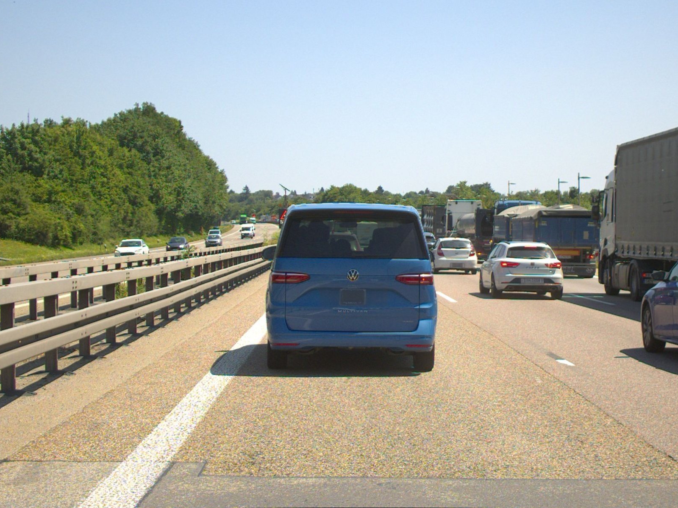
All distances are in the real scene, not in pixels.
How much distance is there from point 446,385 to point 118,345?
5821 mm

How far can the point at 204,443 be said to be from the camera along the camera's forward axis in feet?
34.7

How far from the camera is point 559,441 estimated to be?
10.9 m

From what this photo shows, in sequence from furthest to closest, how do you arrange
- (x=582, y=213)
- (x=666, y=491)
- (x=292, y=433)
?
(x=582, y=213), (x=292, y=433), (x=666, y=491)

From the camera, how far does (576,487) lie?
8873 mm

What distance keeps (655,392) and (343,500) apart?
266 inches

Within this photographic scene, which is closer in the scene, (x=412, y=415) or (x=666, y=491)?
(x=666, y=491)

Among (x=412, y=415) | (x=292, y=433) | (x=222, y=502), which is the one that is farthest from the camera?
(x=412, y=415)

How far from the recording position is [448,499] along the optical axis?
8.41 meters

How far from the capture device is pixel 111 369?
1604 centimetres

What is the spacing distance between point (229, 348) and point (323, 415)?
6.84 m

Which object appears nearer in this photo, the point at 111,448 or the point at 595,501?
the point at 595,501

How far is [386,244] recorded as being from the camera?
611 inches

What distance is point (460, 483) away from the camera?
903 cm

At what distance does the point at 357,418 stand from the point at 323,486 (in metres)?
3.40

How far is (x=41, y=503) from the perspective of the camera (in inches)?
323

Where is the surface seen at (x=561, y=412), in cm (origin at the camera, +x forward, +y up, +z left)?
(1272, -138, -196)

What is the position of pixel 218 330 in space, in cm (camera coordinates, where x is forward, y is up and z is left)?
(2258, -118, 187)

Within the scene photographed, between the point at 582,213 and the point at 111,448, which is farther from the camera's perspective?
the point at 582,213

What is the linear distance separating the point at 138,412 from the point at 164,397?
120 centimetres

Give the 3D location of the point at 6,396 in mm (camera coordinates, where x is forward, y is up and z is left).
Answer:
(13235, -1285, 3015)

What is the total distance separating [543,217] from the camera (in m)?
56.1

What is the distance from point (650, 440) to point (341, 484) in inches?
127
